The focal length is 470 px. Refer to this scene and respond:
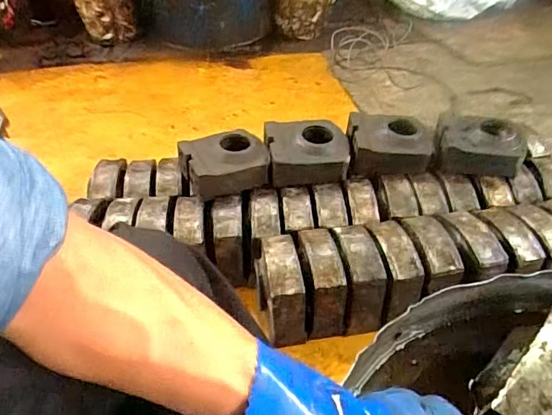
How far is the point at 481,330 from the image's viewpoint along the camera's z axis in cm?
58.3

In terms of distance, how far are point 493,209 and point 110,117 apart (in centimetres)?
132.2

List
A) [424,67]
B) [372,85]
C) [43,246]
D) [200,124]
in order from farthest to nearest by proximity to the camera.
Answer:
[424,67] > [372,85] > [200,124] > [43,246]

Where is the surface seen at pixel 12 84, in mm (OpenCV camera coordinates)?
(-1132, -528, 2012)

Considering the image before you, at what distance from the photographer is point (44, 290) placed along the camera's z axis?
0.28m

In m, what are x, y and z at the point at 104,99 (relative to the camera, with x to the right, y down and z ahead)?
(-0.685, -0.429, 1.867)

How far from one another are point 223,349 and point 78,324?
0.09 metres

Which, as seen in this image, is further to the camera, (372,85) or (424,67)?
(424,67)

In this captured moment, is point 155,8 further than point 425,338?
Yes

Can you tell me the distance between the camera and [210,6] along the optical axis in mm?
2097

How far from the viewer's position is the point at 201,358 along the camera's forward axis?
0.963 ft

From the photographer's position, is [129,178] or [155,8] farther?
[155,8]

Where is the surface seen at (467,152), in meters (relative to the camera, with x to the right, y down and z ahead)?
(0.441, -0.127, 1.077)

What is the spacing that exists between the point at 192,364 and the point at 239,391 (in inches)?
1.33

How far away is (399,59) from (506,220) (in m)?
1.37

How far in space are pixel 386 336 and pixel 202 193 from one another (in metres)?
0.64

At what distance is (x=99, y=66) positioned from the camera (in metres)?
2.09

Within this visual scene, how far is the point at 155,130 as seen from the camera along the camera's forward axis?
5.363 feet

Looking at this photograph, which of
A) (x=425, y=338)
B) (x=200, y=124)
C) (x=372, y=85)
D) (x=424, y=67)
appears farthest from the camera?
(x=424, y=67)

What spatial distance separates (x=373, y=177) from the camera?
108.9 cm

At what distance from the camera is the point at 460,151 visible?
107.8cm

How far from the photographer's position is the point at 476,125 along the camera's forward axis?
110.4 cm

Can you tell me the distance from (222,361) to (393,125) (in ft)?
3.08
